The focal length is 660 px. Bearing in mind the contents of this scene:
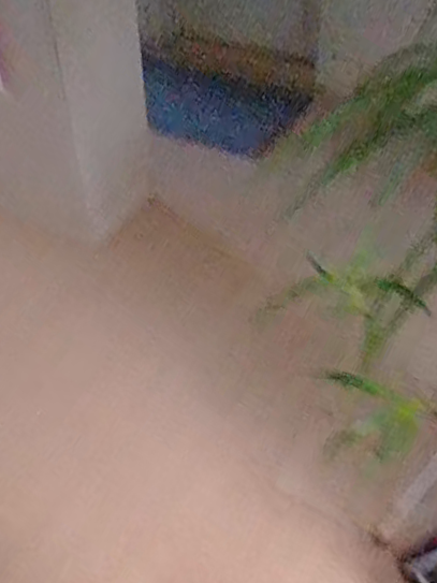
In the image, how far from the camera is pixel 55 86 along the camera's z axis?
1582 mm

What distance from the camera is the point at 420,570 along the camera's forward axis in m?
1.265

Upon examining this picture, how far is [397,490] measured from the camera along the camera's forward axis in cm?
136.2

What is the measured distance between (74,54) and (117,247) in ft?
1.928

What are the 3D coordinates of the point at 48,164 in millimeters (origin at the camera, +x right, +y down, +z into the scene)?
(-450, -341, 1787)

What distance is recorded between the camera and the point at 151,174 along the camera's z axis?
1738 mm

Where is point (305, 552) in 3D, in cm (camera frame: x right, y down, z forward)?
(16.8, 49.6, 128.5)

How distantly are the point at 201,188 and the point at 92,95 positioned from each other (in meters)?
0.351

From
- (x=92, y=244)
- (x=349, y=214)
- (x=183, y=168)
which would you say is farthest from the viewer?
(x=92, y=244)

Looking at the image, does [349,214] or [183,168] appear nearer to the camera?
[349,214]

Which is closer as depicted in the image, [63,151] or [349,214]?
[349,214]

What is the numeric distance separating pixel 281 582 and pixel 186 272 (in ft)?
2.906

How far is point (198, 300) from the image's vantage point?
1.895 meters

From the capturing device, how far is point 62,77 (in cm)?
156.5

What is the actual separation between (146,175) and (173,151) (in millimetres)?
111

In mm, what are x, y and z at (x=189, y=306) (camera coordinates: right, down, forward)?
(-81, 41, 1923)

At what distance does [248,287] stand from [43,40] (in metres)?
0.762

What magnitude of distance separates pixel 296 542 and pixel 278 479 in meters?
0.166

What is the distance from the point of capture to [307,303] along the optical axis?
1584mm

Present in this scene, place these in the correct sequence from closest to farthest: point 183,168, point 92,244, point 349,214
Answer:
point 349,214 < point 183,168 < point 92,244

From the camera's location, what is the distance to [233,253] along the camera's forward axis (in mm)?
1753

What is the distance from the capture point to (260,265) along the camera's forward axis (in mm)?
1661

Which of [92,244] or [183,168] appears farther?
[92,244]
